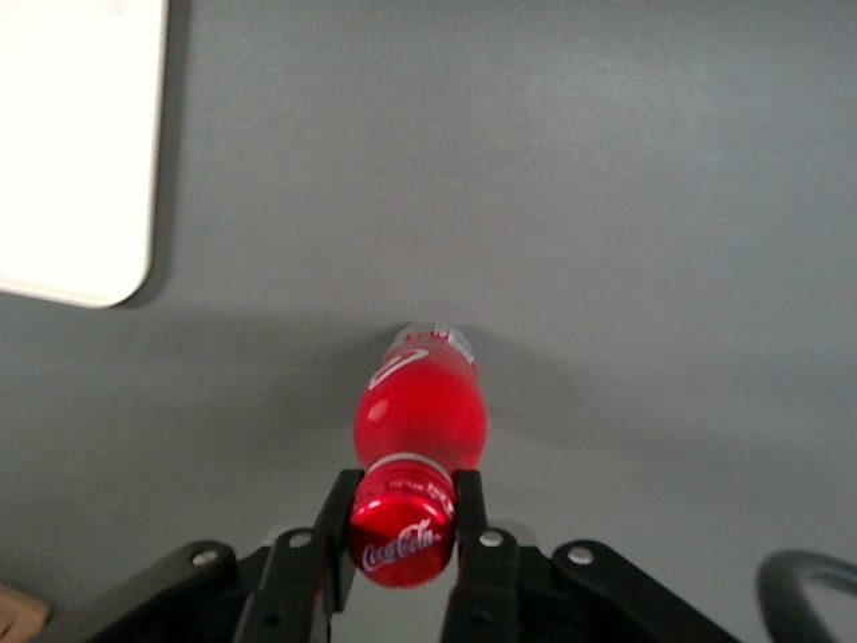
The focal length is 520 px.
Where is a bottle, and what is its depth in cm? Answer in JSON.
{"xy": [419, 414], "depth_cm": 17.0}
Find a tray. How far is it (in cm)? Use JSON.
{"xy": [75, 146], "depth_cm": 30.4}
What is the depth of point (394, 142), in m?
0.30
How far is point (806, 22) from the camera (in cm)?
28.6
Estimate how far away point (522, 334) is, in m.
0.32
